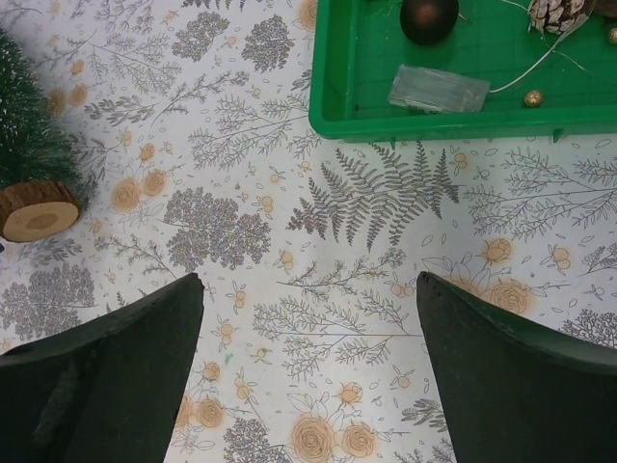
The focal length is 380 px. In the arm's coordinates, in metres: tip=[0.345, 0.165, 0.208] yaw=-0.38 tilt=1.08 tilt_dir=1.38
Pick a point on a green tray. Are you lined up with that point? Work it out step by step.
Green tray: at (362, 47)
Where the gripper would land if lowered vertically: (384, 295)
Gap right in the image: about -0.008 m
Gap up in the image: about 0.235 m
Image right, in the arm's axes = (cos(yaw), sin(yaw)) = (cos(-0.38), sin(-0.38)) = (0.929, -0.371)
Image up, in the arm's axes = (-sin(yaw), cos(yaw)) = (0.371, 0.929)
Move = gap right * image right + gap up * image up = -0.008 * (0.929, -0.371) + 0.235 * (0.371, 0.929) = (0.080, 0.221) m
Target = tip + move = (0.345, 0.165) + (0.080, 0.221) = (0.425, 0.386) m
Distance to move = sqrt(0.080^2 + 0.221^2) = 0.235 m
Lined up (within 0.02 m)? 0.235 >= 0.02, so no
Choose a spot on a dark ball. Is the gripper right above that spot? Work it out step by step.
Dark ball: at (427, 19)
Where the gripper would land if lowered vertically: (384, 295)
Gap right in the image: about 0.052 m
Gap up in the image: about 0.222 m
Image right, in the arm's axes = (cos(yaw), sin(yaw)) = (cos(-0.38), sin(-0.38)) = (0.929, -0.371)
Image up, in the arm's axes = (-sin(yaw), cos(yaw)) = (0.371, 0.929)
Move = gap right * image right + gap up * image up = 0.052 * (0.929, -0.371) + 0.222 * (0.371, 0.929) = (0.131, 0.187) m
Target = tip + move = (0.345, 0.165) + (0.131, 0.187) = (0.476, 0.352) m
Distance to move = sqrt(0.131^2 + 0.187^2) = 0.228 m
Lined up (within 0.02 m)? 0.228 >= 0.02, so no
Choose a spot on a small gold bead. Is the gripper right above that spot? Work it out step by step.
Small gold bead: at (534, 98)
Where the gripper would land if lowered vertically: (384, 295)
Gap right in the image: about 0.129 m
Gap up in the image: about 0.152 m
Image right, in the arm's axes = (cos(yaw), sin(yaw)) = (cos(-0.38), sin(-0.38)) = (0.929, -0.371)
Image up, in the arm's axes = (-sin(yaw), cos(yaw)) = (0.371, 0.929)
Move = gap right * image right + gap up * image up = 0.129 * (0.929, -0.371) + 0.152 * (0.371, 0.929) = (0.176, 0.093) m
Target = tip + move = (0.345, 0.165) + (0.176, 0.093) = (0.521, 0.258) m
Distance to move = sqrt(0.176^2 + 0.093^2) = 0.199 m
Lined up (within 0.02 m)? 0.199 >= 0.02, so no
